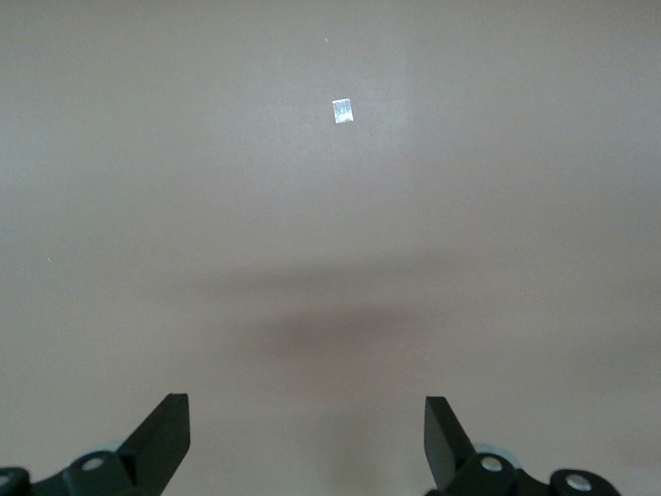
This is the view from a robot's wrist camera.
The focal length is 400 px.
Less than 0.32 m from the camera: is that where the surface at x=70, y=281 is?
no
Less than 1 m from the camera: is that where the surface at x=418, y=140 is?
yes
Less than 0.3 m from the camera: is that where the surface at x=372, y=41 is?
no
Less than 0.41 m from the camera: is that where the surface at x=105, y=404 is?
no
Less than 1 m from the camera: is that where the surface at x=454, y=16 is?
yes
